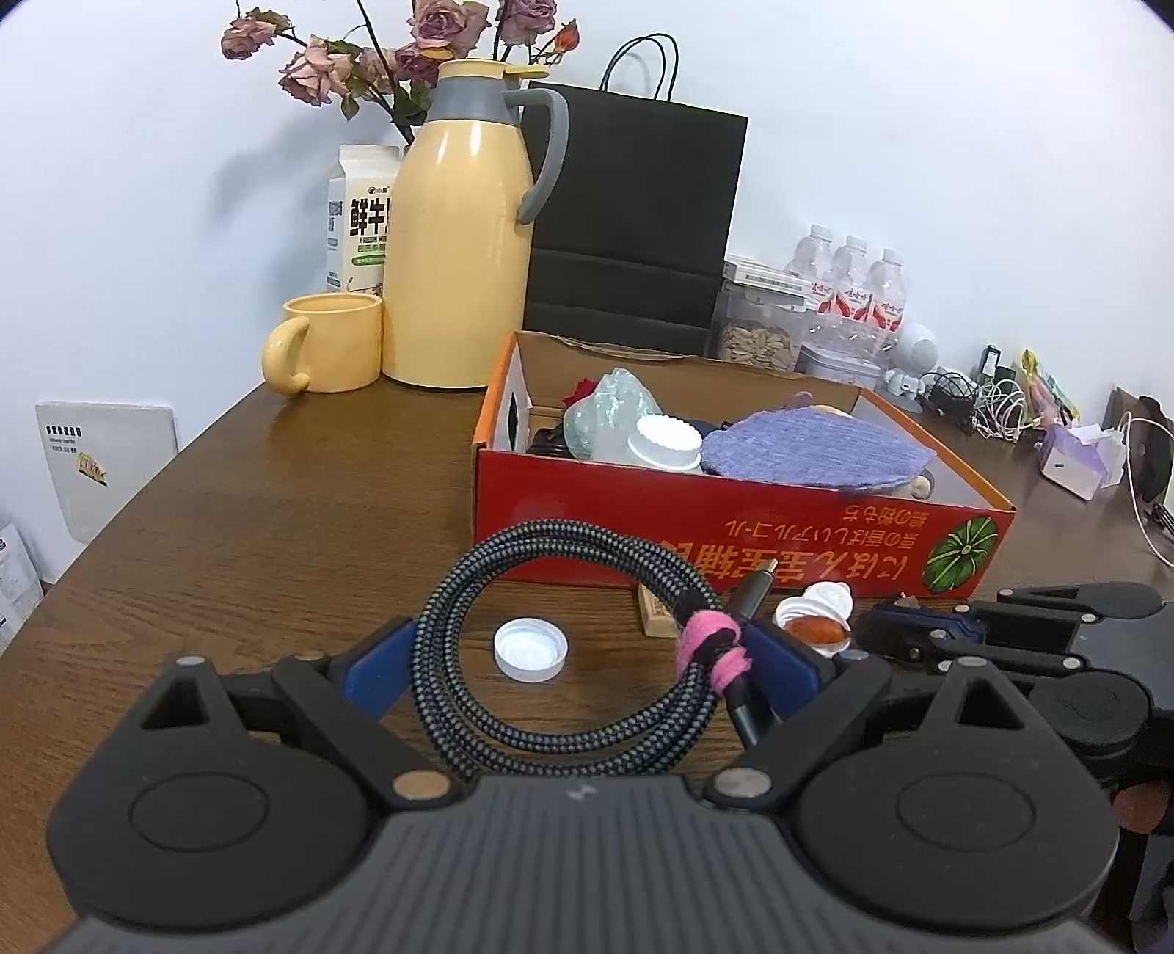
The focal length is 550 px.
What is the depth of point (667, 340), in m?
0.626
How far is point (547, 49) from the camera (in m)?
0.400
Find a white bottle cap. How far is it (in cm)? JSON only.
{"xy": [530, 648], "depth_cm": 22.0}
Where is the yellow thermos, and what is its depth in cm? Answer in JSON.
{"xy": [463, 243], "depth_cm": 43.1}
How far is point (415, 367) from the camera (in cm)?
47.8
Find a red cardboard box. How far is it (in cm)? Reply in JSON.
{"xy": [734, 529], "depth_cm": 25.7}
